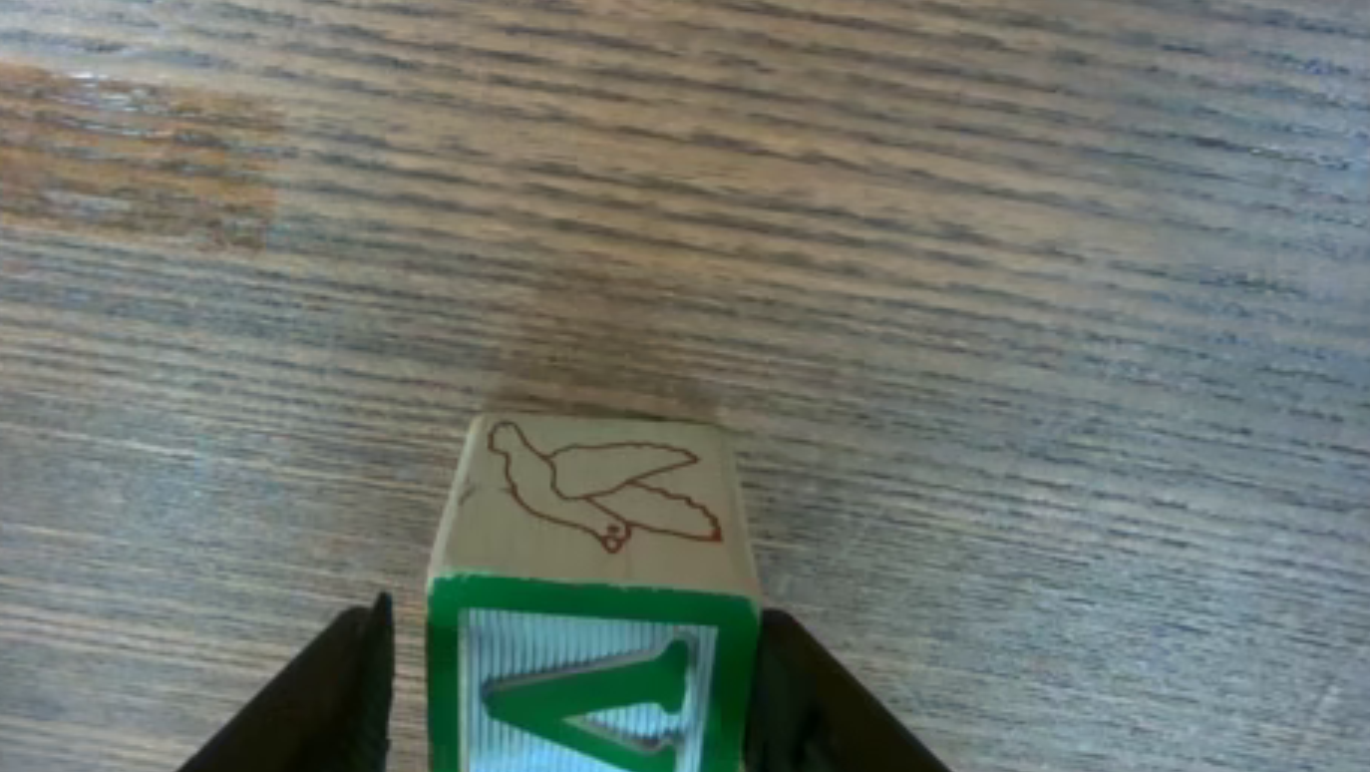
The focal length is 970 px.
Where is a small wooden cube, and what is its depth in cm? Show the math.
Location: (593, 570)
Endpoints: (430, 614), (759, 631)
Apparent size = √((759 − 430)² + (631 − 614)²) = 329 px
Real size ≈ 2.9 cm
Depth = focal length × real size ÷ apparent size = 970 × 2.9 ÷ 329 = 8.6 cm
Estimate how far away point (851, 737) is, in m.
0.067
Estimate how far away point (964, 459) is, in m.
0.111
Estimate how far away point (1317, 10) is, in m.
0.091
